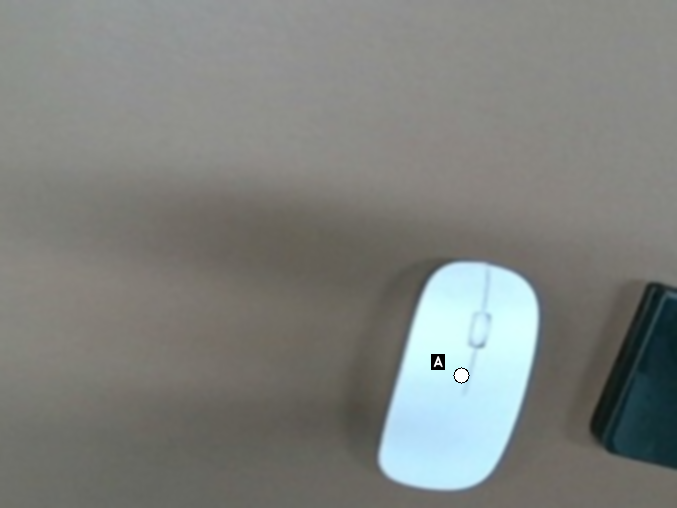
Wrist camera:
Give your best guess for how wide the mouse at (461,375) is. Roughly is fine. I'd put it at 6 centimeters.
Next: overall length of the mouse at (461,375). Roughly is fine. Approximately 11 centimeters.
